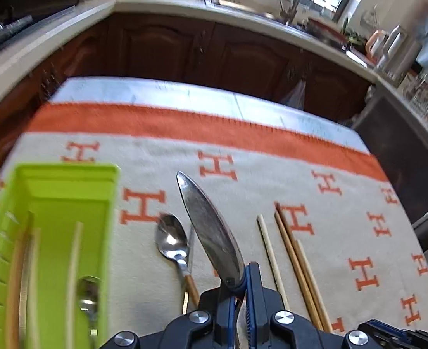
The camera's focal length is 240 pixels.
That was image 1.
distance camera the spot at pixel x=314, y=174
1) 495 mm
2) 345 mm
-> 2)
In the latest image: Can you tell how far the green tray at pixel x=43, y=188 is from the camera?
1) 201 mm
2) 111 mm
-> 1)
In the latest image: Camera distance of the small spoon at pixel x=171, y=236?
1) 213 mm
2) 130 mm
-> 1)
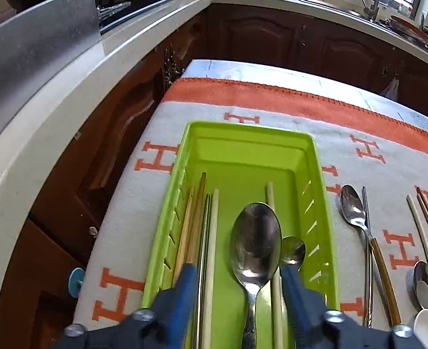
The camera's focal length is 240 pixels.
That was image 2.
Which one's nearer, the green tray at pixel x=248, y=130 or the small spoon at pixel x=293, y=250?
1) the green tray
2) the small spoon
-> 2)
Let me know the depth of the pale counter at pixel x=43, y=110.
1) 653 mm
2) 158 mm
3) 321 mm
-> 2)
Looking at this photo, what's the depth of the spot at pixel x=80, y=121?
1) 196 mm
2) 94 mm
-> 1)
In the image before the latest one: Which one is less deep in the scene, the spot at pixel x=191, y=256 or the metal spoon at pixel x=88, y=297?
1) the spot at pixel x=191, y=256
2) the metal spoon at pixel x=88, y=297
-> 2)
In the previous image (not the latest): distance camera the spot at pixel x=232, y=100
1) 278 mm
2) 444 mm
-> 2)
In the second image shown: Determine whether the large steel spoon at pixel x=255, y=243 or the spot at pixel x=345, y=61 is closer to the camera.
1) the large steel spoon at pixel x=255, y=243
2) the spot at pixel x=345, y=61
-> 1)
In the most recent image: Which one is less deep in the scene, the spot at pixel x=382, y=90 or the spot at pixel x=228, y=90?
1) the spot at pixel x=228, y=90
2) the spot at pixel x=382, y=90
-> 1)
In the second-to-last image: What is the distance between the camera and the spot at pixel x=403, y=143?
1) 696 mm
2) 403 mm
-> 1)
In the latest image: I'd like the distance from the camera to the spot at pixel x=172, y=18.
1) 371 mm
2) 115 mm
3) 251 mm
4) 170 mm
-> 1)
